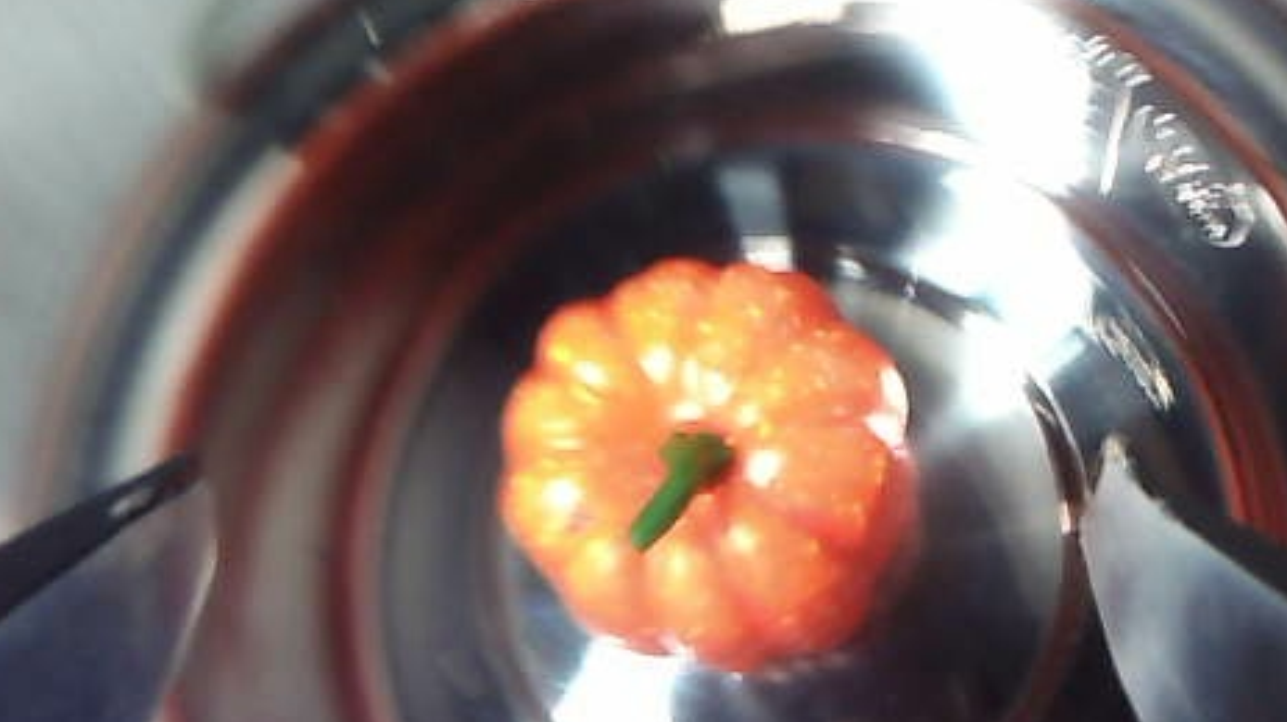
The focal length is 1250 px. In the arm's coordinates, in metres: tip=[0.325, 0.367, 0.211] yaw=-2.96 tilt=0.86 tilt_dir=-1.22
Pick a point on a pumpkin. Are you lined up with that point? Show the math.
Pumpkin: at (707, 459)
Spot straight below the gripper: (751, 641)
Gap right in the picture: about -0.005 m
Gap up in the picture: about 0.027 m
Picture right, in the arm's axes = (cos(yaw), sin(yaw)) = (cos(-2.96), sin(-2.96)) = (-0.984, -0.181)
Picture up, in the arm's axes = (-sin(yaw), cos(yaw)) = (0.181, -0.984)
Move = gap right * picture right + gap up * picture up = -0.005 * (-0.984, -0.181) + 0.027 * (0.181, -0.984) = (0.010, -0.026) m
New position = tip + move = (0.325, 0.367) + (0.010, -0.026) = (0.335, 0.341) m
Distance to move = sqrt(0.010^2 + (-0.026)^2) = 0.028 m
Lined up (within 0.02 m)? 0.028 >= 0.02, so no
